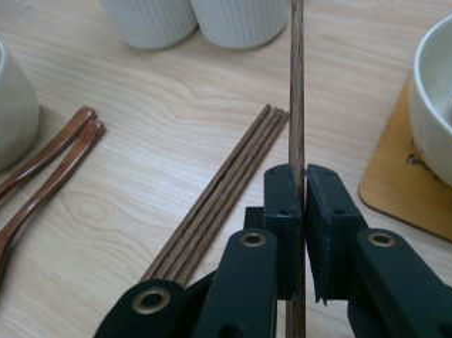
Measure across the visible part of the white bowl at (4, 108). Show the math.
Real span ~ 8.8 cm
Edge pixels: (4, 47), (4, 166)
Span in pixels = 166 - 47 = 119 px
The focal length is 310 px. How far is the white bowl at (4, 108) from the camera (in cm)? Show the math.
Distance from the camera = focal length * real span / span in pixels = 310 * 8.8 / 119 = 22.9 cm
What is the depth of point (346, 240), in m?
0.078
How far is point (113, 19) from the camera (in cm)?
27.5
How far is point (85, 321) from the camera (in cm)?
17.9
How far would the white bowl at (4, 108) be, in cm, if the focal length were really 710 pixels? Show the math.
Distance from the camera = focal length * real span / span in pixels = 710 * 8.8 / 119 = 52.5 cm
